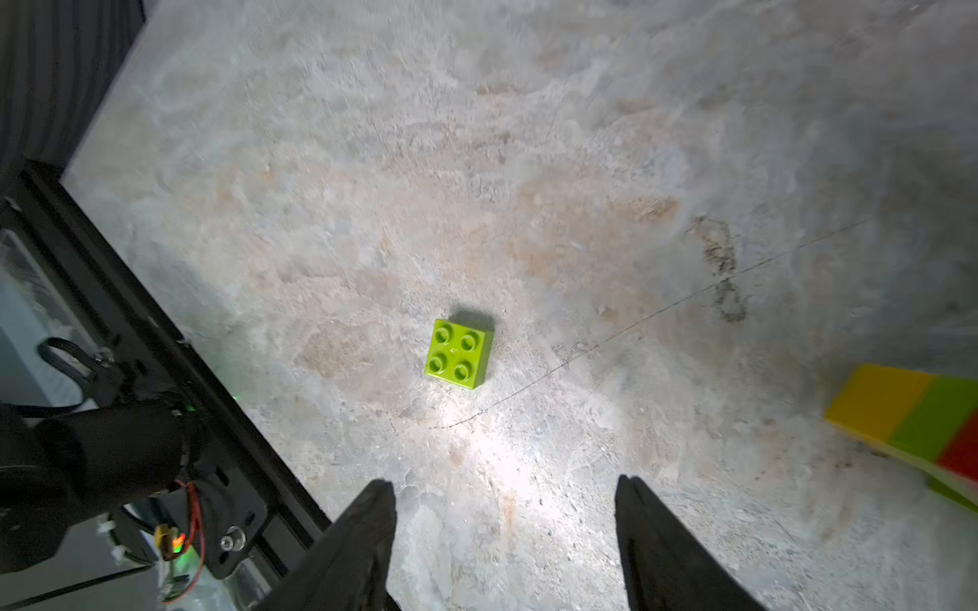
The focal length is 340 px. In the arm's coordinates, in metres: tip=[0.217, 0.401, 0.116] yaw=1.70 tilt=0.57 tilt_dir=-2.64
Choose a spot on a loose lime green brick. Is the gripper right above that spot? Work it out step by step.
Loose lime green brick: pixel (460, 352)
Where the gripper would land: (542, 406)
Error right in the picture ~ -0.045 m
Error up in the picture ~ 0.030 m
Picture right, in the arm's axes = (cos(yaw), sin(yaw)) = (cos(1.70), sin(1.70)) = (-0.129, 0.992)
Picture up, in the arm's axes = (-sin(yaw), cos(yaw)) = (-0.992, -0.129)
Move = error right * picture right + error up * picture up = -0.045 * (-0.129, 0.992) + 0.030 * (-0.992, -0.129) = (-0.024, -0.049) m
Target = tip + move = (0.217, 0.401) + (-0.024, -0.049) = (0.193, 0.352) m
Distance to move = sqrt((-0.024)**2 + (-0.049)**2) = 0.055 m
Lined up (within 0.02 m)? 0.055 >= 0.02, so no
